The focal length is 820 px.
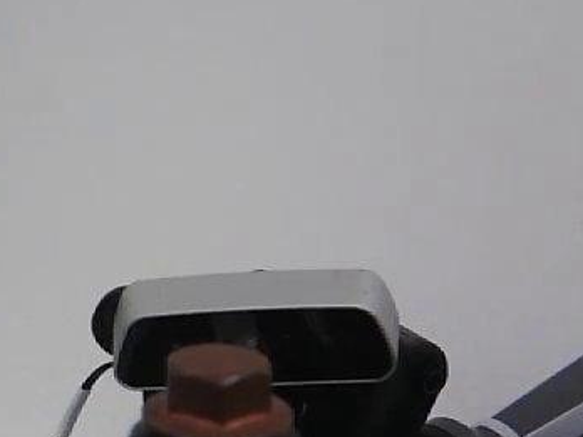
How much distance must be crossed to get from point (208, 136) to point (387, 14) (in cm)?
17.1

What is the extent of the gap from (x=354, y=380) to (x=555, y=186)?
497 mm

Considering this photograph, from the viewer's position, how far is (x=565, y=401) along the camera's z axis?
0.381 meters

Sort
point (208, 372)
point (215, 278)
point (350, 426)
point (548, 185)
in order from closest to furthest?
point (208, 372) → point (215, 278) → point (350, 426) → point (548, 185)

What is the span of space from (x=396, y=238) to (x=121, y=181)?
0.238 m

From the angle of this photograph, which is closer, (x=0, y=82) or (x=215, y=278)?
(x=215, y=278)

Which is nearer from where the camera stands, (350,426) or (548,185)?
(350,426)

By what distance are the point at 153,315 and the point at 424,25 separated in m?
0.505

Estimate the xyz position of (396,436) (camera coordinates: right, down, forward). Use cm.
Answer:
(3.4, 7.2, 27.7)

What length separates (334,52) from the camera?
669 mm

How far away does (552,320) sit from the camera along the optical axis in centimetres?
69.0

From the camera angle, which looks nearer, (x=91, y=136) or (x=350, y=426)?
(x=350, y=426)

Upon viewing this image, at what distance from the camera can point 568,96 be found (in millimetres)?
656

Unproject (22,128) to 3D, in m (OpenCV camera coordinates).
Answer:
(-0.235, -0.080, 0.708)

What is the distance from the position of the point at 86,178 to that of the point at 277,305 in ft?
1.779

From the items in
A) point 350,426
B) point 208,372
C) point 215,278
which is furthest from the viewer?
point 350,426

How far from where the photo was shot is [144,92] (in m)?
0.692

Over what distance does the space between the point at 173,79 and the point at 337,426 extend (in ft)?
1.569

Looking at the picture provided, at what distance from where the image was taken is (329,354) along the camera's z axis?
8.18 inches

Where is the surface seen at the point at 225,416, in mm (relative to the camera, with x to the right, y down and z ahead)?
(-9, 26, 107)

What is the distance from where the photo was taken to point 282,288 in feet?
0.675

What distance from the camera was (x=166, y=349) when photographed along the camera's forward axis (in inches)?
8.07

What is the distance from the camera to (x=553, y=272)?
68.2 cm
